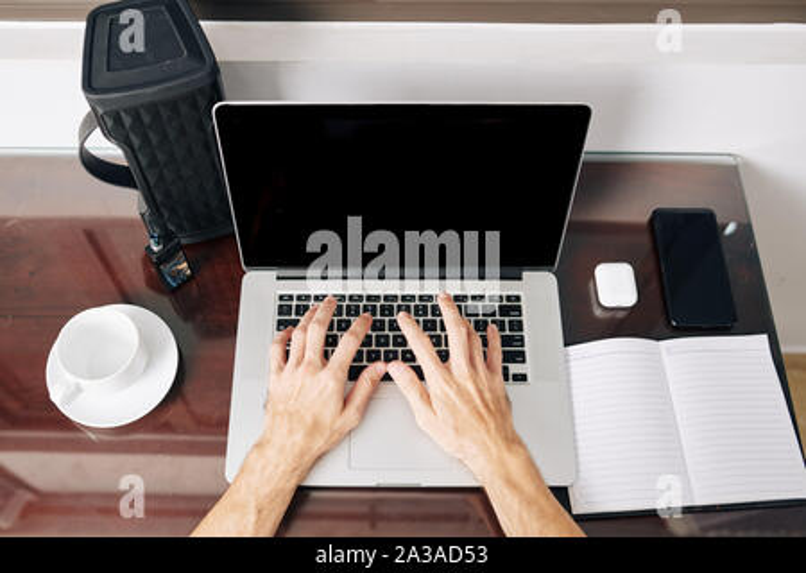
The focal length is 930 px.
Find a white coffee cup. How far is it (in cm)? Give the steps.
Position in the image: (97, 353)
Edges: (51, 396), (133, 323)
Size in pixels = sqrt((133 - 51)^2 + (396 - 323)^2) = 110 px
Physical size ≈ 11.3 cm
Distance from the camera = focal length * physical size / size in pixels = 930 * 11.3 / 110 = 95.5 cm
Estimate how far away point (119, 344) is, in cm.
96.6
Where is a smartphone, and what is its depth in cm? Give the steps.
Position in the image: (694, 269)
Edges: (677, 210), (708, 326)
Size in pixels = sqrt((708 - 677)^2 + (326 - 210)^2) = 120 px
Physical size ≈ 13.5 cm
Distance from the camera = focal length * physical size / size in pixels = 930 * 13.5 / 120 = 104.6 cm
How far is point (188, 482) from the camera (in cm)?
94.9
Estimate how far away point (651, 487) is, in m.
0.935
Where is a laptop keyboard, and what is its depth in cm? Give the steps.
Position in the image: (427, 319)
Edges: (276, 316), (523, 333)
Size in pixels = sqrt((523 - 276)^2 + (333 - 316)^2) = 248 px
Physical size ≈ 26.8 cm
Distance from the camera = focal length * physical size / size in pixels = 930 * 26.8 / 248 = 100.5 cm
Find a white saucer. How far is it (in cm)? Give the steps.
Position in the image: (137, 389)
Edges: (79, 423), (172, 335)
Size in pixels = sqrt((172 - 79)^2 + (423 - 335)^2) = 128 px
Physical size ≈ 13.3 cm
Distance from the camera = focal length * physical size / size in pixels = 930 * 13.3 / 128 = 96.6 cm
